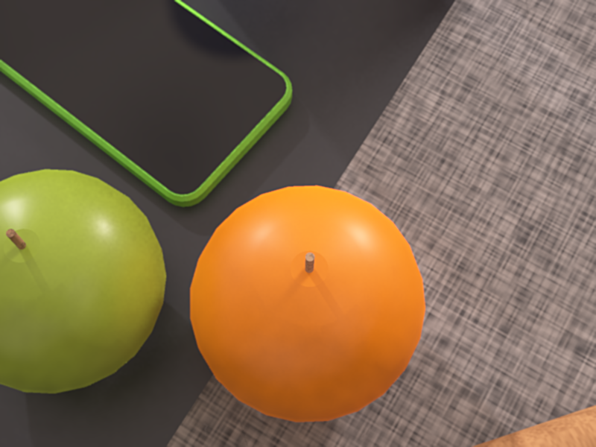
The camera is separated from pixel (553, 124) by thirty-two centimetres.
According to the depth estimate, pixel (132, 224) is twenty-five centimetres from the camera.
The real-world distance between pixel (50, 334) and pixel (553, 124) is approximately twenty-one centimetres.
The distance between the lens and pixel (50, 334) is twenty-three centimetres.
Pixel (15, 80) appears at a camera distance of thirty-three centimetres.
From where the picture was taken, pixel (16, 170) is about thirty-two centimetres away.
